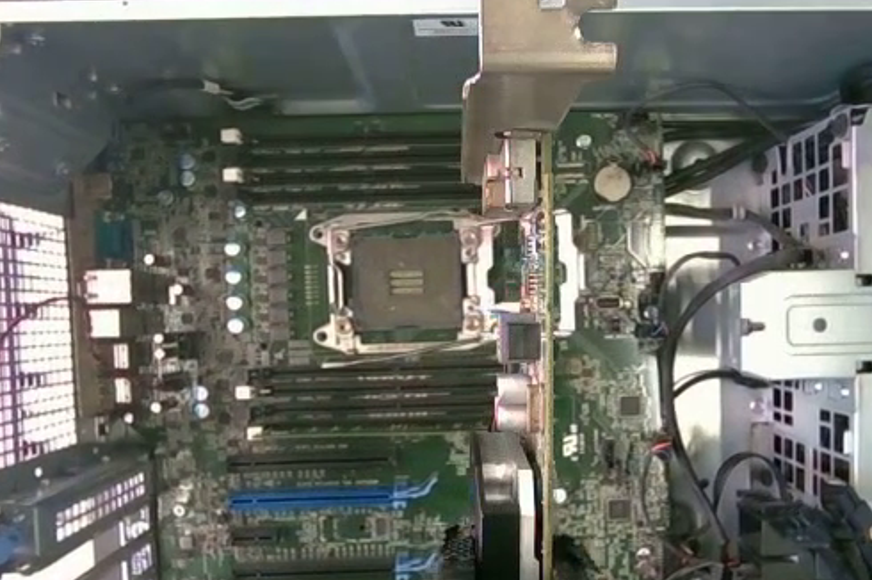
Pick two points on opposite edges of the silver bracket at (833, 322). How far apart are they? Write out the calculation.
Physical span ≈ 4.9 cm
Edges: (833, 269), (833, 378)
Span in the image = 378 - 269 = 109 px
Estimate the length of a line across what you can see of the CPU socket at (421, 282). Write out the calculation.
Physical span ≈ 8.6 cm
Edges: (327, 285), (486, 280)
Span in the image = √((486 - 327)² + (285 - 280)²) = 159 px
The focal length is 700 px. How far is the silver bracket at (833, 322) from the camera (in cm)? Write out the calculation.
Distance from the camera = focal length × physical span / span in the image = 700 × 4.9 / 109 = 31.5 cm
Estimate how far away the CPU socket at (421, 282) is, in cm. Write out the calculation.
Distance from the camera = focal length × physical span / span in the image = 700 × 8.6 / 159 = 37.9 cm
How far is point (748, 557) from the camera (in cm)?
34.1
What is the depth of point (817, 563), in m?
0.322
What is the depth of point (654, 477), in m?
0.394
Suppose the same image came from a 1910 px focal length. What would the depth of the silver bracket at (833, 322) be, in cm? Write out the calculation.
Distance from the camera = focal length × physical span / span in the image = 1910 × 4.9 / 109 = 85.9 cm
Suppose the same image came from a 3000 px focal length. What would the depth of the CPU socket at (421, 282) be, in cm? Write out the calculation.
Distance from the camera = focal length × physical span / span in the image = 3000 × 8.6 / 159 = 162.3 cm
